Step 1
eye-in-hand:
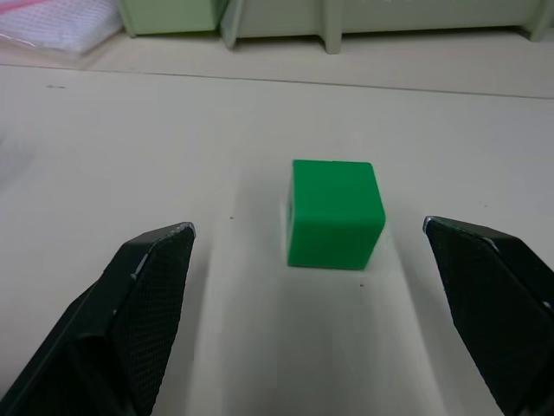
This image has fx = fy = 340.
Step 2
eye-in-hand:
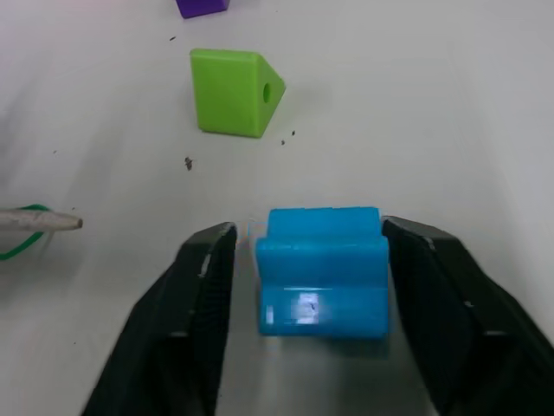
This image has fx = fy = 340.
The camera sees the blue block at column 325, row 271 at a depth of 83 mm.
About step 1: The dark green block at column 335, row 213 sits 97 mm from the camera.
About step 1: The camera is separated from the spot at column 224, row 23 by 233 mm.
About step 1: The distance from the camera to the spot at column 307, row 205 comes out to 99 mm.
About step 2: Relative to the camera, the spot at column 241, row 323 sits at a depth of 92 mm.
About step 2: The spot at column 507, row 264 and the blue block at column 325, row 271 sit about 50 mm from each other.
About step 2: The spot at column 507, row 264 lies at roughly 89 mm from the camera.
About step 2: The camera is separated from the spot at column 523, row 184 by 103 mm.
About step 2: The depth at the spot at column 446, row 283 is 68 mm.
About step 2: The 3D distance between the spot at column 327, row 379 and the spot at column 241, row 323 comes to 26 mm.
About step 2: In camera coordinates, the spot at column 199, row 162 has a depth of 137 mm.
